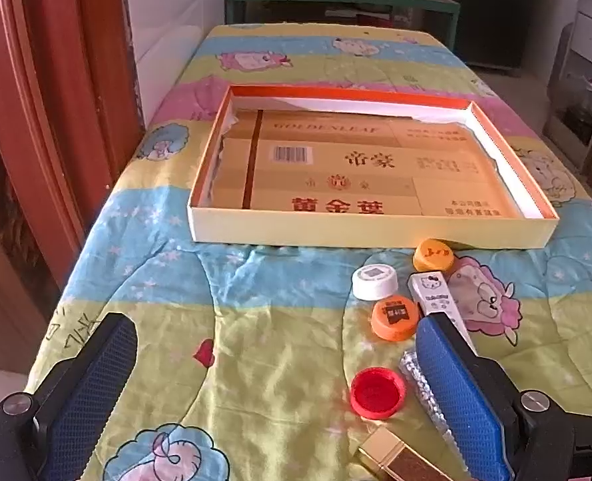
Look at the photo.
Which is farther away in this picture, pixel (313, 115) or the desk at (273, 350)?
Pixel (313, 115) is farther.
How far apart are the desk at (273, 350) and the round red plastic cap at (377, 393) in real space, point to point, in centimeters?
Approximately 6.8 cm.
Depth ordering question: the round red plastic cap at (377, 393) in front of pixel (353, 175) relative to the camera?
Yep
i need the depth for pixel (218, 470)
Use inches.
Approximately 7.4 in.
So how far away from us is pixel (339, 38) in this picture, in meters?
Maybe 0.739 m.
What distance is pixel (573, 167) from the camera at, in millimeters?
Somewhere near 1433 mm.
